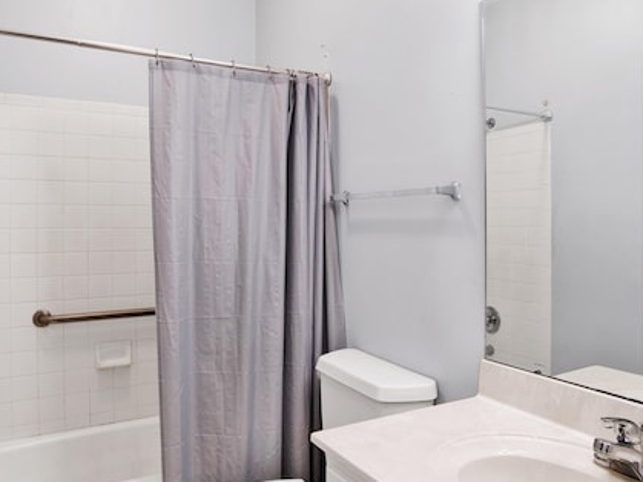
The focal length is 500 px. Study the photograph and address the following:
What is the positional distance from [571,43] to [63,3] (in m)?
2.13

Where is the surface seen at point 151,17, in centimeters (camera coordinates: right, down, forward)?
(-83, -109, 239)

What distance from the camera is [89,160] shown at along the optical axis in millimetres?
2270

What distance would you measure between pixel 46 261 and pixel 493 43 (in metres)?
1.97

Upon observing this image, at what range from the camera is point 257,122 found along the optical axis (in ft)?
5.78

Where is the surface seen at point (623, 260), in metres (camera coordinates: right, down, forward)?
(0.61, 0.04, 1.03)

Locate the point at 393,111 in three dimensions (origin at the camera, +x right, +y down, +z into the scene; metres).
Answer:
(0.24, -0.43, 1.63)

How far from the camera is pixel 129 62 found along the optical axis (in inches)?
92.4

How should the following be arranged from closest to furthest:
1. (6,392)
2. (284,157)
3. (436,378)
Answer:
1. (436,378)
2. (284,157)
3. (6,392)

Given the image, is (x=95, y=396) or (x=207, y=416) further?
(x=95, y=396)

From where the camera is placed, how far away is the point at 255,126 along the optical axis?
176 centimetres

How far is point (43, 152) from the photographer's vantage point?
2.17 meters

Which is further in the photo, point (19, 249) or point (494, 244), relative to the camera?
point (19, 249)

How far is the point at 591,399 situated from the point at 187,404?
120cm

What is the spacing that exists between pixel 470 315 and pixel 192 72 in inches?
46.1

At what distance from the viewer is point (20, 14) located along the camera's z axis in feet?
6.99

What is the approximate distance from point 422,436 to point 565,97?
2.66 feet

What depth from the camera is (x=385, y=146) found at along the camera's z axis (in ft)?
5.48

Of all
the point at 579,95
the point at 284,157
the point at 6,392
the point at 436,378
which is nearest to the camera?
the point at 579,95

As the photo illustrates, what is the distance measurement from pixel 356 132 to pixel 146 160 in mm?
1136

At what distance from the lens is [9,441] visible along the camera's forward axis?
2115 millimetres

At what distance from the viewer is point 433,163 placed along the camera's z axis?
1.48 m

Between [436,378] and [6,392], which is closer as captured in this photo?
[436,378]
